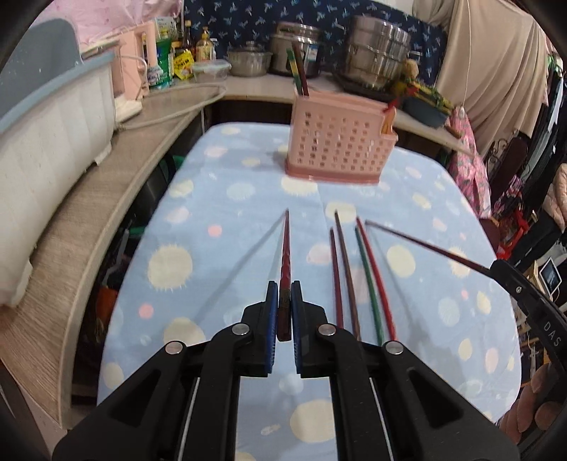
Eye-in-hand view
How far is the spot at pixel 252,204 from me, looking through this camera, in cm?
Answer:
32.0 cm
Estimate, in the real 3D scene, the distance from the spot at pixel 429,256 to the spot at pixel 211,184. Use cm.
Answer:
37.5 cm
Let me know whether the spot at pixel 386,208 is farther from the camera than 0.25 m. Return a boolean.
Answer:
True
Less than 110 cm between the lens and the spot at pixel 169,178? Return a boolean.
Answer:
True
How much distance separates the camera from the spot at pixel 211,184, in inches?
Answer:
13.3 in
